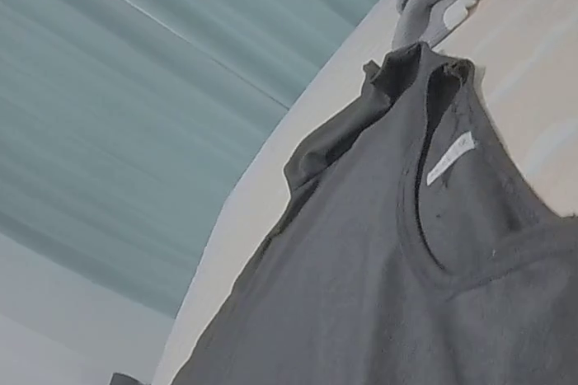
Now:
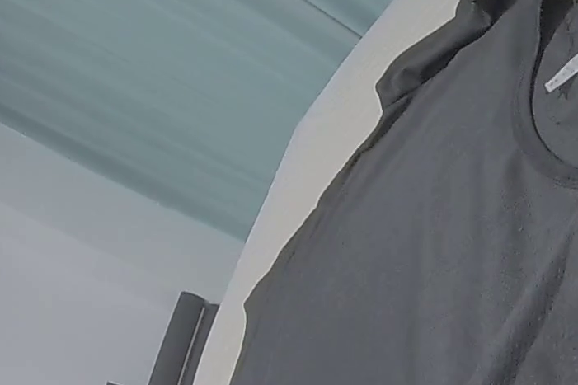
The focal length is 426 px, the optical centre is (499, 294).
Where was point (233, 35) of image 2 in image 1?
[162, 108]
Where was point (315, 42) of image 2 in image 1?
[245, 114]
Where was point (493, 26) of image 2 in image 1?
[392, 108]
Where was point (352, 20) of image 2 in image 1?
[279, 93]
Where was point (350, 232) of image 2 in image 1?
[257, 322]
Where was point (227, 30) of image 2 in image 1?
[155, 103]
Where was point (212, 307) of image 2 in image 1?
out of view
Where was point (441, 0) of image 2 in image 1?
[355, 76]
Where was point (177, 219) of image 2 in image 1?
[107, 296]
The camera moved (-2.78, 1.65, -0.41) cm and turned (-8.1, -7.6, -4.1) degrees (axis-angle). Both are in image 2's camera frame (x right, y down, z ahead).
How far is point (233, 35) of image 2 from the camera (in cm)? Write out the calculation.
Match in image 1: (162, 108)
Lens distortion: too large to triangulate
Estimated depth ≈ 129.9 cm
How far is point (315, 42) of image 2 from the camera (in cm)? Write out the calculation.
Match in image 1: (245, 114)
Lens distortion: too large to triangulate
Estimated depth ≈ 137.3 cm
